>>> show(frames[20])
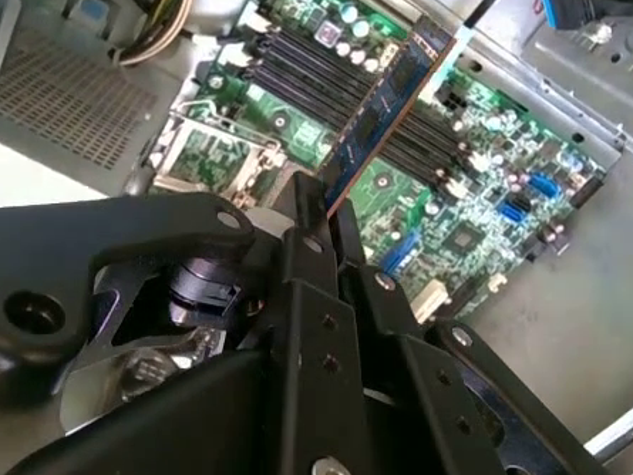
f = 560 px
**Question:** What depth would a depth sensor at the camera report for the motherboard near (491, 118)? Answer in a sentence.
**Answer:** The camera sees the motherboard near (491, 118) at a depth of 13.0in.

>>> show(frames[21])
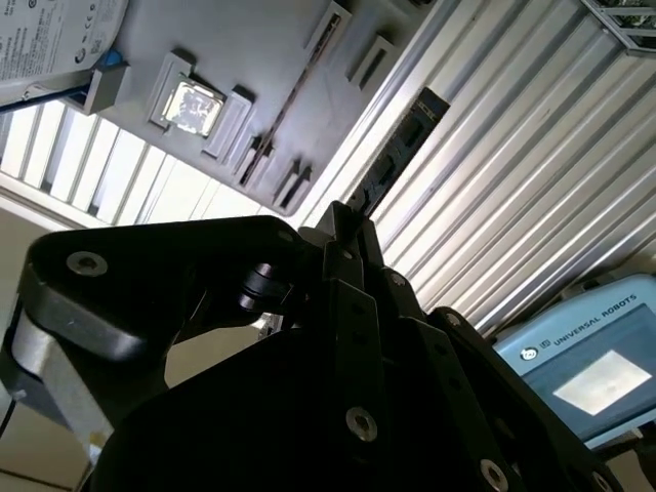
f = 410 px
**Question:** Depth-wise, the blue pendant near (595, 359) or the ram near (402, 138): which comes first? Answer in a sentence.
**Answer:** In this photo, of the blue pendant near (595, 359) and the ram near (402, 138), the one closer to the camera is the ram.

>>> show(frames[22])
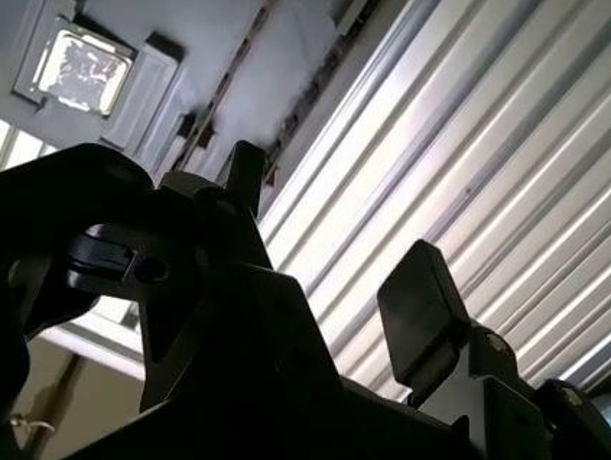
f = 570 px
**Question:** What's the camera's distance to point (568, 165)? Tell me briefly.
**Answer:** The scene depth at point (568, 165) is 11.6in.

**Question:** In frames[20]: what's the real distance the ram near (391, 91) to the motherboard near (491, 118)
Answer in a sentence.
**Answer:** Measured point to point, the ram near (391, 91) and the motherboard near (491, 118) are 8.0in apart.

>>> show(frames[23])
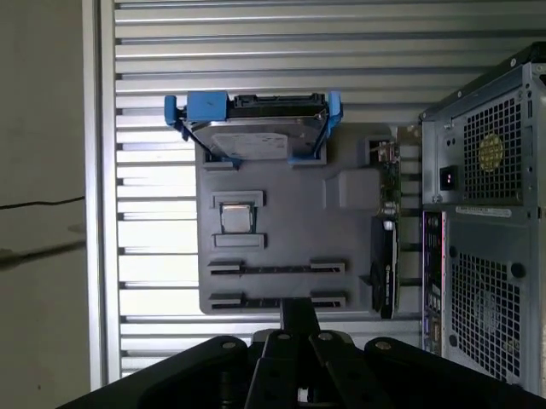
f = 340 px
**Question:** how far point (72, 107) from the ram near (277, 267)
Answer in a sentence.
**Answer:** The distance of point (72, 107) from the ram near (277, 267) is about 44.6in.

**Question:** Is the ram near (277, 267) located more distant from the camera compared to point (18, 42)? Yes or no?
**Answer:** no

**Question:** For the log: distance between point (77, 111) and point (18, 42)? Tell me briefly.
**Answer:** From point (77, 111) to point (18, 42) it is 12.9in.

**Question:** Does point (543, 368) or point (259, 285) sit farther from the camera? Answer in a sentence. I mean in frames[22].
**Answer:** Between point (543, 368) and point (259, 285), the one lying at greater depth is point (543, 368).

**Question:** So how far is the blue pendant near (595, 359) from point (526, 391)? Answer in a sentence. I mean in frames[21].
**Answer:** The segment joining the blue pendant near (595, 359) and point (526, 391) has a length of 14.7in.

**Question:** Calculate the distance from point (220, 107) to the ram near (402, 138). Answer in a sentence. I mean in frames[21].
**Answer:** The real-world distance between point (220, 107) and the ram near (402, 138) is approximately 7.9in.

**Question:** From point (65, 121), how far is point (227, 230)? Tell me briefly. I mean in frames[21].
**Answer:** Between point (65, 121) and point (227, 230), the distance is 11.5in.

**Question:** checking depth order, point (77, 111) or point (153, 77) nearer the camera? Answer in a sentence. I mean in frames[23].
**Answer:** Of point (77, 111) and point (153, 77), the one in front from the camera's view is point (153, 77).

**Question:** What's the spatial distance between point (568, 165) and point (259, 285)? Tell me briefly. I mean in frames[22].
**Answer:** Taking depth into account, point (568, 165) and point (259, 285) are 10.0in apart.

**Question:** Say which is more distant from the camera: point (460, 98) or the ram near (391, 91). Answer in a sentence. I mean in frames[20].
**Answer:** Seen from the camera, of point (460, 98) and the ram near (391, 91) the further one is point (460, 98).

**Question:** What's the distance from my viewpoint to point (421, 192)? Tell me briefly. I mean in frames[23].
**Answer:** Along the camera's viewing axis, point (421, 192) is 14.8in out.

